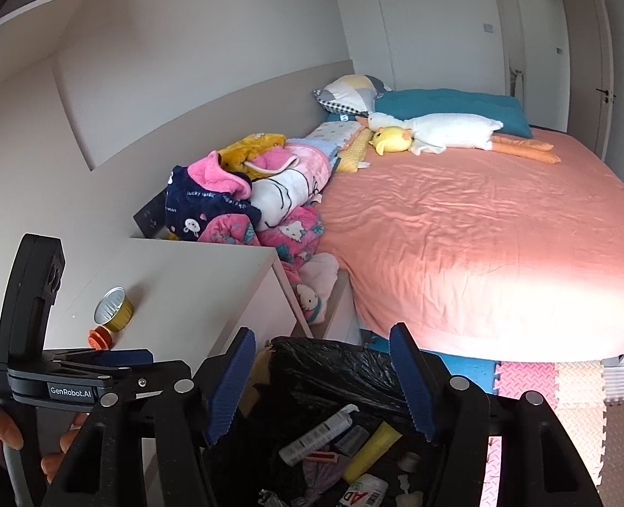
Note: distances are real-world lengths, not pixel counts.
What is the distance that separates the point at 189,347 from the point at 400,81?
283.3 cm

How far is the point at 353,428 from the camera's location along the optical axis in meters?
0.42

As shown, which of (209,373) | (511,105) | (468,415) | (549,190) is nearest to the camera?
(468,415)

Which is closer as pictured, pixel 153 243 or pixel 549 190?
pixel 153 243

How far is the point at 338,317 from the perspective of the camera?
0.75 meters

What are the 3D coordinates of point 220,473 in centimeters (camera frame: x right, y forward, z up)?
(-13.7, 28.0, -31.4)

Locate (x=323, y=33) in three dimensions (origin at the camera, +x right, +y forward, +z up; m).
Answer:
(0.066, 1.608, 1.711)

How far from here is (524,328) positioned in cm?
62.8

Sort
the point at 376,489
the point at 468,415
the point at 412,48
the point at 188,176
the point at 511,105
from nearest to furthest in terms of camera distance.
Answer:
the point at 468,415
the point at 376,489
the point at 188,176
the point at 511,105
the point at 412,48

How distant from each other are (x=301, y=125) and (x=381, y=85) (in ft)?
2.70

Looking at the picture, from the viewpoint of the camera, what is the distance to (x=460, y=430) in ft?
0.16

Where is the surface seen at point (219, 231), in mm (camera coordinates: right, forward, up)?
(-202, 569, 49)

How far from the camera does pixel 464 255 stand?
690 mm

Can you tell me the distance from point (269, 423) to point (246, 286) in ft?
0.81

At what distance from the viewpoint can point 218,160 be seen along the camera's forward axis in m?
0.63

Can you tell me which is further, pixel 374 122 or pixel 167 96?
pixel 374 122

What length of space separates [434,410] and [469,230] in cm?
84.3

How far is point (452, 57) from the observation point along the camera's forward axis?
1839 millimetres

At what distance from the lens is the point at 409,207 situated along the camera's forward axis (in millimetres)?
905

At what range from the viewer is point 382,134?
126.0 centimetres

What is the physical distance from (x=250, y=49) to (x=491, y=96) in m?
1.54

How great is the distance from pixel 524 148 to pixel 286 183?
48.37 inches

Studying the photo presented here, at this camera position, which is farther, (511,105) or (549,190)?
(511,105)
